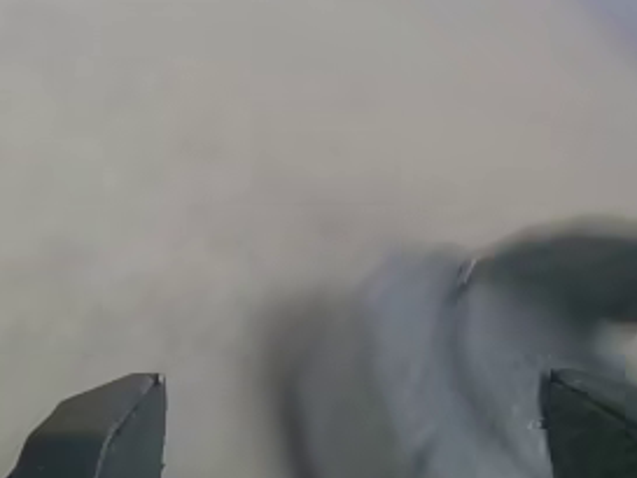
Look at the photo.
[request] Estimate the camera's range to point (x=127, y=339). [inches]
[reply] 6.6 in
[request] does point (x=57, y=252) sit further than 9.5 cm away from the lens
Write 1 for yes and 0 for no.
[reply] 1
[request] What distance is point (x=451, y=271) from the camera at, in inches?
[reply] 7.9 in
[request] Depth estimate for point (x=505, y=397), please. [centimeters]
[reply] 16.8 cm
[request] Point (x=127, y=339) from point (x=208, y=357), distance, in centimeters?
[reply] 1.7 cm
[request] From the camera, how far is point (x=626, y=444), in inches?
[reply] 3.3 in
